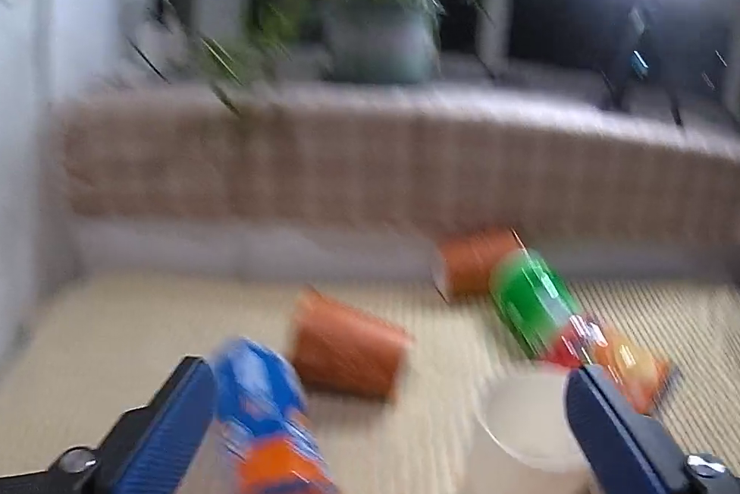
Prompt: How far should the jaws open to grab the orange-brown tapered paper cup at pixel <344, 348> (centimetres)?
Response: Approximately 8.2 cm.

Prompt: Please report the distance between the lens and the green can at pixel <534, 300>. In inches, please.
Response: I'd say 15.6 in.

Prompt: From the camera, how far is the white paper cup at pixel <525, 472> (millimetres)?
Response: The depth is 189 mm.

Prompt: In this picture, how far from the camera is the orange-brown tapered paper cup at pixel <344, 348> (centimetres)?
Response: It's about 32.4 cm away.

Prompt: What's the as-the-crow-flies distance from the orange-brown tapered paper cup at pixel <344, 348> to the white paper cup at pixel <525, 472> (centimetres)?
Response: Approximately 16.7 cm.

